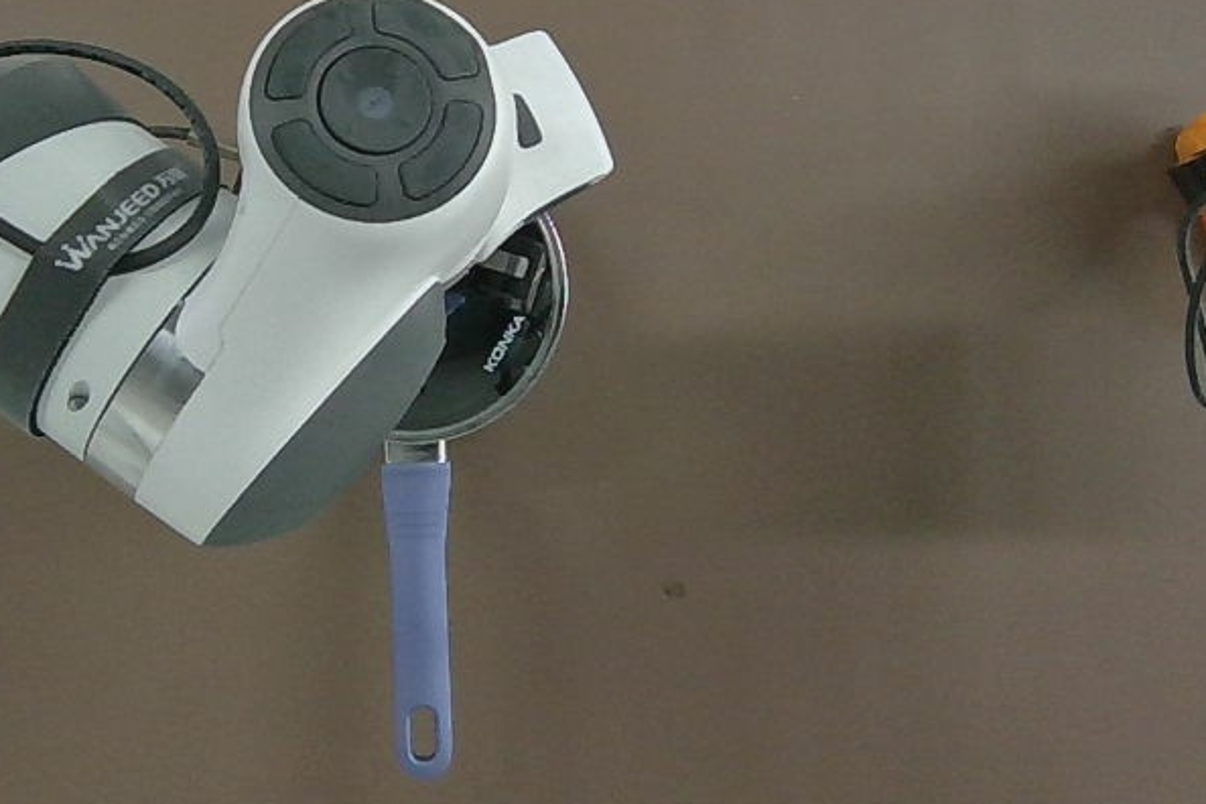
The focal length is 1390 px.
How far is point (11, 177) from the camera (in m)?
0.416
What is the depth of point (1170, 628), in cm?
85.0
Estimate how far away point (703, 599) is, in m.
0.850
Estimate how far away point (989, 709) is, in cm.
84.3
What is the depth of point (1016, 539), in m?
0.854
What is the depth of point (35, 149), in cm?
42.2
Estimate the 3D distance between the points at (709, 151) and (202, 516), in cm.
54.2
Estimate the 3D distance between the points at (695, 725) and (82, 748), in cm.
36.8
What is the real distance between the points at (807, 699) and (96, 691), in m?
0.430
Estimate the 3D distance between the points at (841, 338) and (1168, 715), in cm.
29.8
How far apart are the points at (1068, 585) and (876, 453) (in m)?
0.141
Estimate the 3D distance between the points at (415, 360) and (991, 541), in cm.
57.5
